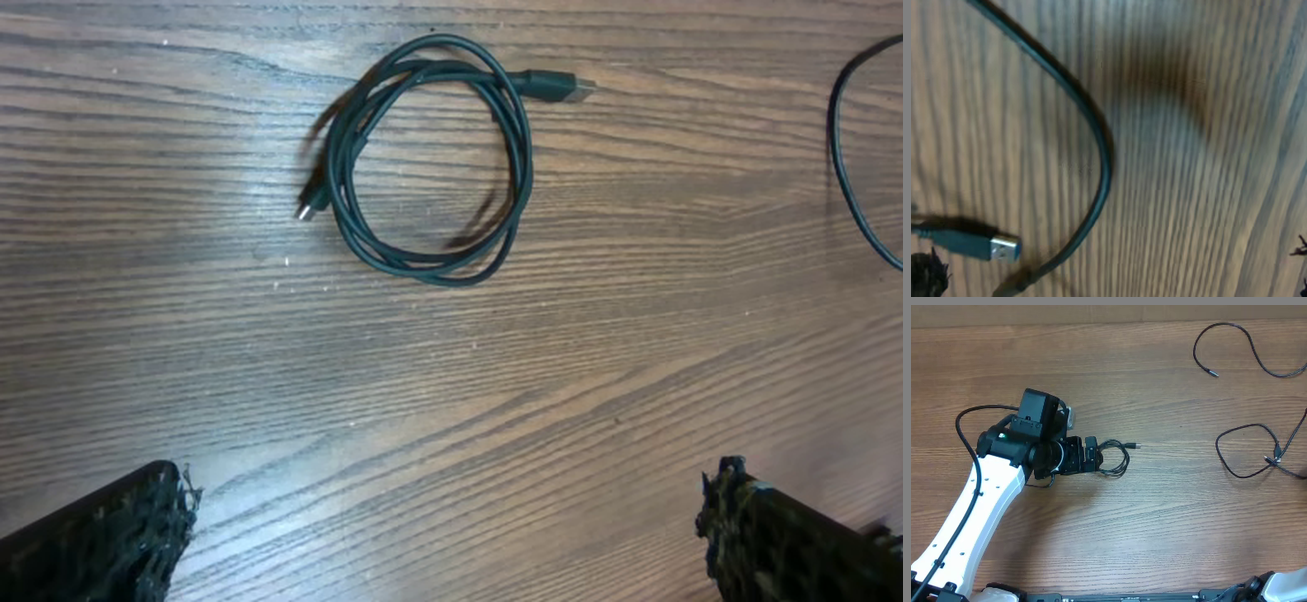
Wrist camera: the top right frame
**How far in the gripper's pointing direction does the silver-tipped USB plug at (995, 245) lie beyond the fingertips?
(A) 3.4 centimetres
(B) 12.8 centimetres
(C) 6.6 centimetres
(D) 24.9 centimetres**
C

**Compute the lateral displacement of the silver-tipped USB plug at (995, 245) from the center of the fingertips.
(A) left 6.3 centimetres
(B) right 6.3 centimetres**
A

